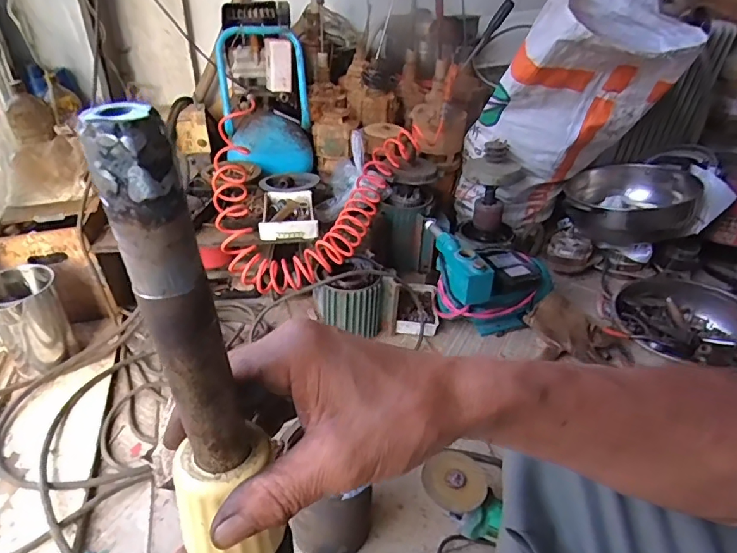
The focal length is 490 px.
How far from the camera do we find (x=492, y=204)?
1.36 meters

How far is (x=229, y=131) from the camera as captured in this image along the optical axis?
1.36 meters

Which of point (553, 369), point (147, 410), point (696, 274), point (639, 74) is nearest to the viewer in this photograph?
point (553, 369)

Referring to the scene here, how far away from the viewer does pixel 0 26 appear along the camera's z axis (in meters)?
1.20

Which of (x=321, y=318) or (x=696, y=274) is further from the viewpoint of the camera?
(x=696, y=274)

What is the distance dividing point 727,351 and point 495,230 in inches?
24.01

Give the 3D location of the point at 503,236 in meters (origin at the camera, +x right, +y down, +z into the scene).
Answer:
(0.392, -0.114, 1.410)

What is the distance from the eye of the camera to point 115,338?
1.11 meters

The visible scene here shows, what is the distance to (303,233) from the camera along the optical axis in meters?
1.11

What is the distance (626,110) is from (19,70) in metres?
1.59

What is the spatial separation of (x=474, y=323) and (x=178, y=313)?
3.666ft

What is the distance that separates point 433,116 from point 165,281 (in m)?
1.35

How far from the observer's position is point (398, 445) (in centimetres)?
21.2

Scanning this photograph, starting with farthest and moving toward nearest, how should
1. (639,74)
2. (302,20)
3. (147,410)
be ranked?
(302,20) → (639,74) → (147,410)

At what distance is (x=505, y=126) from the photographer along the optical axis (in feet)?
4.31

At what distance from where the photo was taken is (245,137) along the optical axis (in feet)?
4.50

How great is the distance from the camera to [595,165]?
1505mm

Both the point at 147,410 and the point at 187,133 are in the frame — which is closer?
the point at 147,410

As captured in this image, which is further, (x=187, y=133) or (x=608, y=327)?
(x=187, y=133)

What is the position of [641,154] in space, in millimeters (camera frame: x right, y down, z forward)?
(924, -413, 1650)

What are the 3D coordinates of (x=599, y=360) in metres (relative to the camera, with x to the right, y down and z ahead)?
(0.543, 0.199, 1.144)

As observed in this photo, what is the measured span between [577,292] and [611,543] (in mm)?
1119

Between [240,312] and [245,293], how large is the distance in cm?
5.7
